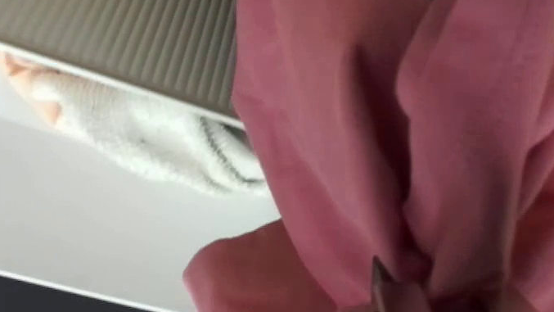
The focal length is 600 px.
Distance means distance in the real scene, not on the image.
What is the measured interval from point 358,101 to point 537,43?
4.0cm

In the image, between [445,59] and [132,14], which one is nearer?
[445,59]

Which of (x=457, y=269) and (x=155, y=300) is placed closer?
(x=457, y=269)

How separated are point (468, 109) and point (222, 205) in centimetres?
52.7

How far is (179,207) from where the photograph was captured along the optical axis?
62.1 centimetres

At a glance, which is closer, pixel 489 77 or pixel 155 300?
pixel 489 77

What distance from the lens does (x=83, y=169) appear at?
608mm

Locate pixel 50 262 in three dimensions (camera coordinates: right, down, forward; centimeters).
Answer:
(-20.7, 9.8, 55.6)

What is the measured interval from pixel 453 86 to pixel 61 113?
0.493 meters

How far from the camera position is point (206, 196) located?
0.634m

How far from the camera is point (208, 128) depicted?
50.4 centimetres

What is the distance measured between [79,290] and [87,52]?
28.9cm

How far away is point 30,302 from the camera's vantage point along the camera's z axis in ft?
2.588

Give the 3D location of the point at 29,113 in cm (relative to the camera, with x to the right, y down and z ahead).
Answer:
(-23.6, -3.9, 59.5)

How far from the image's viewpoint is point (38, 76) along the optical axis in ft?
1.765

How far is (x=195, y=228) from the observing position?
615 mm

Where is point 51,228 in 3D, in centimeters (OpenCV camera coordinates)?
(-21.0, 6.8, 57.1)

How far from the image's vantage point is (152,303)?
56.6cm

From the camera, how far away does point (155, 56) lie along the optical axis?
360 mm

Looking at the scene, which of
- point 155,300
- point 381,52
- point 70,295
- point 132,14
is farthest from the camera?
point 70,295

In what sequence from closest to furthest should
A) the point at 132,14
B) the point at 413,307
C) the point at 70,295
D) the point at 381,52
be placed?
the point at 413,307
the point at 381,52
the point at 132,14
the point at 70,295

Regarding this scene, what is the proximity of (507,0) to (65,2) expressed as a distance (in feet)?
0.972
